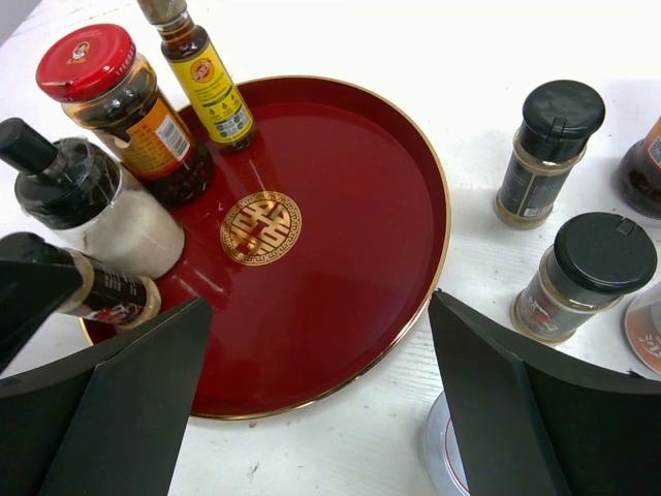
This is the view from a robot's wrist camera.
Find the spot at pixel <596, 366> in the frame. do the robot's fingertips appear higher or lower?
In the frame, the robot's fingertips appear higher than the spot at pixel <596, 366>.

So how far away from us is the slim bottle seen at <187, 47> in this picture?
The slim bottle seen at <187, 47> sits about 28.9 cm away.

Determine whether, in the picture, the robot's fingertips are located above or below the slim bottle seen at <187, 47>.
The robot's fingertips appear below the slim bottle seen at <187, 47> in the picture.

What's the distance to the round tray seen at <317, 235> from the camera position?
It's 32.3 cm away.

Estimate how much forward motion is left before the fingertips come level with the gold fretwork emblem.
Close to 14.9 cm.

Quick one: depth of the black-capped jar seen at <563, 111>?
21.6 cm.

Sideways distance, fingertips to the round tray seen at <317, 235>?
Roughly 0.6 cm left for the round tray seen at <317, 235>.

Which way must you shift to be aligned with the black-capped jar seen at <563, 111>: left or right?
Hmm, right.

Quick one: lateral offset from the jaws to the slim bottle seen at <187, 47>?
9.8 cm left.

